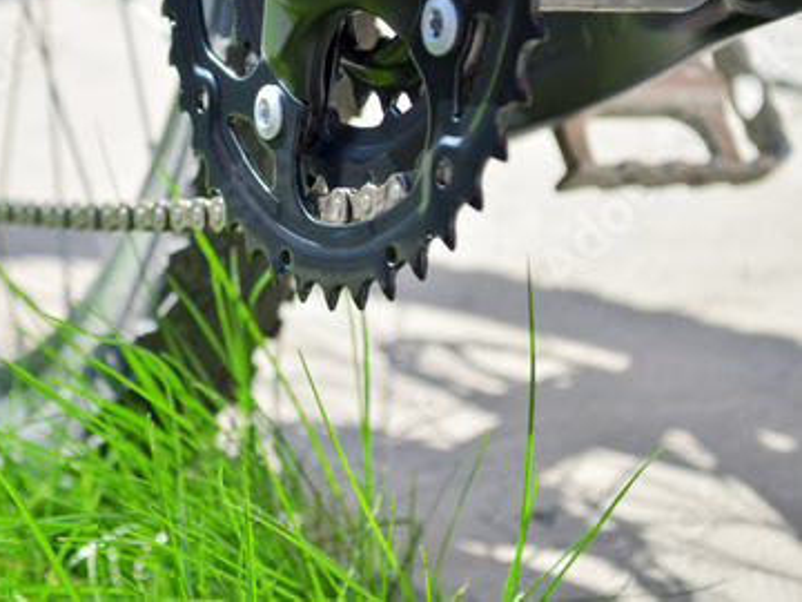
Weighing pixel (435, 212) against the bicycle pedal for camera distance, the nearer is pixel (435, 212).
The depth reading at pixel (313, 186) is 666 millimetres.
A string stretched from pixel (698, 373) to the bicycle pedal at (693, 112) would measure 140 millimetres.
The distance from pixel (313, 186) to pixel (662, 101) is 280 millimetres.
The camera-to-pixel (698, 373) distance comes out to 974 millimetres.
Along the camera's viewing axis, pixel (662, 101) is 892 millimetres out.
